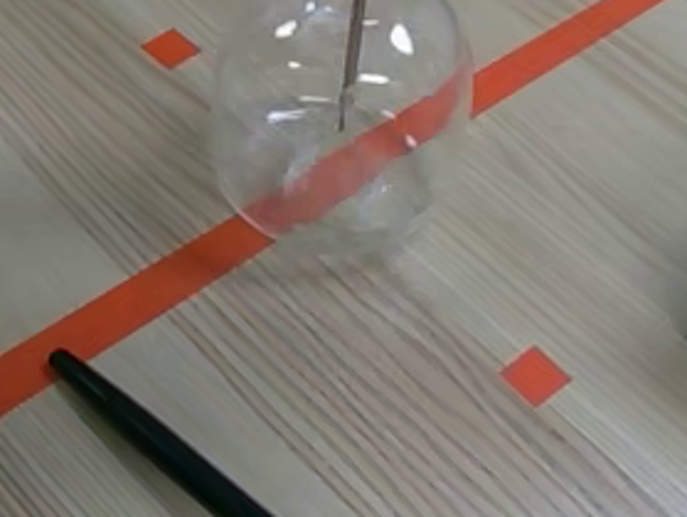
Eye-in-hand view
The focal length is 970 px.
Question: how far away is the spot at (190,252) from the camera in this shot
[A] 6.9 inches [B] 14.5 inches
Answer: [B]

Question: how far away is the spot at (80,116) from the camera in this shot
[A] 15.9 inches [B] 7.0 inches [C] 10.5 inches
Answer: [A]

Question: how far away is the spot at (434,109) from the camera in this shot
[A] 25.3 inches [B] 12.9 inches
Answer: [B]

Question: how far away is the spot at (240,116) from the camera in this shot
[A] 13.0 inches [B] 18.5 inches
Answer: [A]

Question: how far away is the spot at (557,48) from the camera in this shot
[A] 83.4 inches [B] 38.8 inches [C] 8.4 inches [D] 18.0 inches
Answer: [D]

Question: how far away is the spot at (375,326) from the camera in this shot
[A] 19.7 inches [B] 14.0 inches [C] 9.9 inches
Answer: [B]

